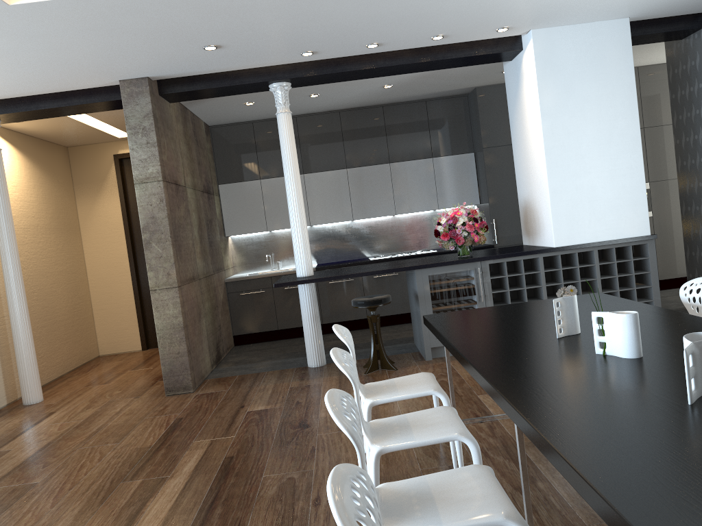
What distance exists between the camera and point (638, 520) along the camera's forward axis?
3.92 feet

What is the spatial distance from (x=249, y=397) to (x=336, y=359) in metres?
2.98

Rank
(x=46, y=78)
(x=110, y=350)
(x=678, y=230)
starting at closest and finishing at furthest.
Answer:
1. (x=46, y=78)
2. (x=678, y=230)
3. (x=110, y=350)

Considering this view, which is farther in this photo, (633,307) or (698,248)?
(698,248)

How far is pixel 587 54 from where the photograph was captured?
5722mm

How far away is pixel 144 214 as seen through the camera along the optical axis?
5701mm

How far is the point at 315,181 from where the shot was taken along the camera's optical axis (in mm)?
8387

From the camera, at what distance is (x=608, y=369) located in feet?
7.39

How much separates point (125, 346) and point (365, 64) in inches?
211

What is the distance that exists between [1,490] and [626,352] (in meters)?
3.78

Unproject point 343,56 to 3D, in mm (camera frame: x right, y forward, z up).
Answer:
(-75, 5787, 1968)

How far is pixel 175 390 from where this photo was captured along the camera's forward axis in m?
5.80

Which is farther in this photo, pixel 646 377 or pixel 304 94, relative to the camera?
pixel 304 94

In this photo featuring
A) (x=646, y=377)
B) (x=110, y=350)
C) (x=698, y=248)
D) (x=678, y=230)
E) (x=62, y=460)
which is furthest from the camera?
(x=110, y=350)

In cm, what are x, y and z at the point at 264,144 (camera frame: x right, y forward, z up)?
(-119, 835, 162)

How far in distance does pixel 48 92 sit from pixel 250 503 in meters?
4.47

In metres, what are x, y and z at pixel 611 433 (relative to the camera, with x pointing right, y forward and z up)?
(0.70, 1.64, -0.46)

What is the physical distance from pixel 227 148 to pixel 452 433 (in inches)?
258

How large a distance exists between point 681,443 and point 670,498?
31 cm

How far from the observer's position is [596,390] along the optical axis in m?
2.03

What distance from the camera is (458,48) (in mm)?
5970

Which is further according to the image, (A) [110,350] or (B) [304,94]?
(A) [110,350]

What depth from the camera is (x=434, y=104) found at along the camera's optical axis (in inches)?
329
